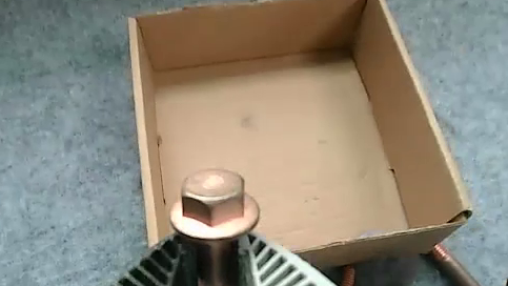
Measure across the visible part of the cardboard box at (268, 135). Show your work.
Physical size ~ 15.3 cm
Opposite edges: (140, 150), (433, 116)
Size in the image = sqrt((433 - 140)**2 + (150 - 116)**2) = 295 px
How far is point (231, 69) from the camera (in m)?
0.327
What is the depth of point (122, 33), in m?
0.340
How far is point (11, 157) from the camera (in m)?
0.296
